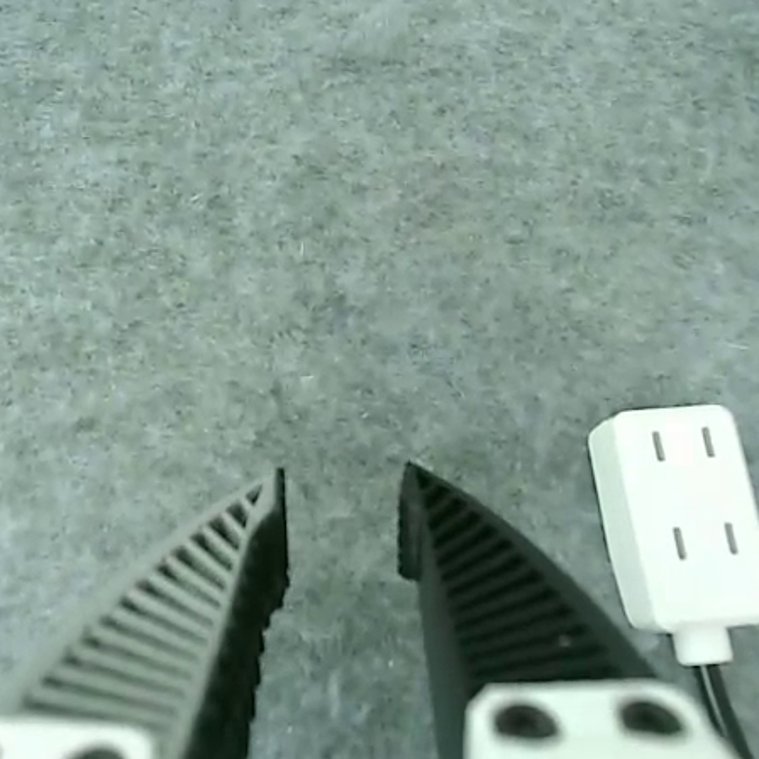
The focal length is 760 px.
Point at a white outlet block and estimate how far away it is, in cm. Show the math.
Pixel: (676, 519)
Endpoints: (654, 408), (715, 660)
Span in the image = sqrt((715 - 654)**2 + (660 - 408)**2) = 259 px
True span ~ 5.6 cm
Depth = focal length * true span / span in the image = 760 * 5.6 / 259 = 16.4 cm
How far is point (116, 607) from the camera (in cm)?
8.9
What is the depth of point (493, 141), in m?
0.24
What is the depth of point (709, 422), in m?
0.18
